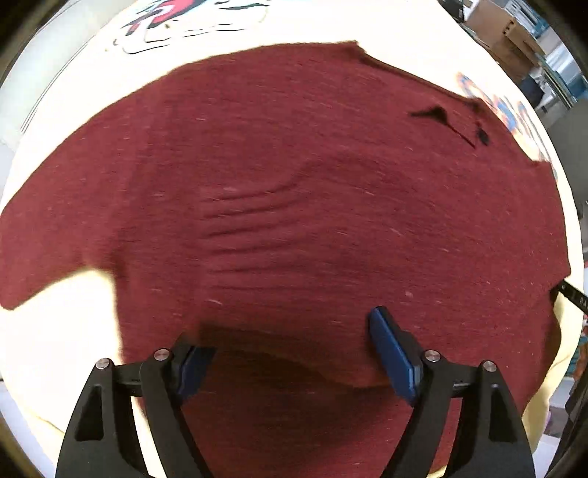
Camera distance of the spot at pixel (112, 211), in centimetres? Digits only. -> 12
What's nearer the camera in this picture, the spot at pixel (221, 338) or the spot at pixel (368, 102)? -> spot at pixel (221, 338)
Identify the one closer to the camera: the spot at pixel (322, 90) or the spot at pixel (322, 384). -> spot at pixel (322, 384)
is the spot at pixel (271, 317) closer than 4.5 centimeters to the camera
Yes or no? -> no
